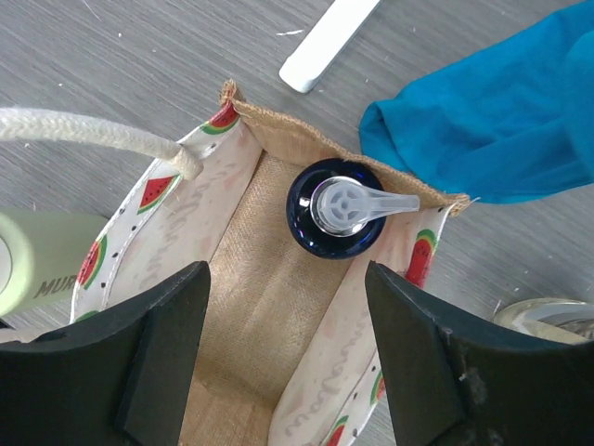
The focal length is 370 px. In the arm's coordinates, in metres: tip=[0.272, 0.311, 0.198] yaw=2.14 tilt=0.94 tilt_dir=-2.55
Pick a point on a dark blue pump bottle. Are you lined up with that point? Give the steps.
Dark blue pump bottle: pixel (327, 245)
Going straight down, the gripper lands at: (297, 260)
Gap right in the picture ≈ 0.019 m
Gap up in the picture ≈ 0.011 m
Picture right, in the arm's axes = (cos(yaw), sin(yaw)) = (cos(2.14), sin(2.14)) = (-0.539, 0.842)
Picture up, in the arm's axes = (-sin(yaw), cos(yaw)) = (-0.842, -0.539)
Move = gap right · picture right + gap up · picture up = 0.019 · (-0.539, 0.842) + 0.011 · (-0.842, -0.539) = (-0.020, 0.010) m
Goal = tip + move = (0.272, 0.311) + (-0.020, 0.010) = (0.252, 0.321) m
Distance to move = √((-0.020)² + 0.010²) = 0.022 m
Lined up (within 0.02 m)? 0.022 ≥ 0.02, so no
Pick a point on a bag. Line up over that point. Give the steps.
Bag: pixel (288, 373)
Going straight down, the gripper lands at: (297, 260)
Gap right in the picture ≈ -0.009 m
Gap up in the picture ≈ -0.103 m
Picture right, in the arm's axes = (cos(yaw), sin(yaw)) = (cos(2.14), sin(2.14)) = (-0.539, 0.842)
Picture up, in the arm's axes = (-sin(yaw), cos(yaw)) = (-0.842, -0.539)
Move = gap right · picture right + gap up · picture up = -0.009 · (-0.539, 0.842) + (-0.103) · (-0.842, -0.539) = (0.092, 0.048) m
Goal = tip + move = (0.272, 0.311) + (0.092, 0.048) = (0.364, 0.359) m
Distance to move = √(0.092² + 0.048²) = 0.104 m
Lined up before the move (within 0.02 m)? 0.104 ≥ 0.02, so no
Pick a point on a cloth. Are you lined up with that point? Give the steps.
Cloth: pixel (494, 127)
Going straight down, the gripper lands at: (297, 260)
Gap right in the picture ≈ 0.171 m
Gap up in the picture ≈ 0.114 m
Picture right, in the arm's axes = (cos(yaw), sin(yaw)) = (cos(2.14), sin(2.14)) = (-0.539, 0.842)
Picture up, in the arm's axes = (-sin(yaw), cos(yaw)) = (-0.842, -0.539)
Move = gap right · picture right + gap up · picture up = 0.171 · (-0.539, 0.842) + 0.114 · (-0.842, -0.539) = (-0.188, 0.083) m
Goal = tip + move = (0.272, 0.311) + (-0.188, 0.083) = (0.084, 0.394) m
Distance to move = √((-0.188)² + 0.083²) = 0.206 m
Lined up (within 0.02 m)? 0.206 ≥ 0.02, so no
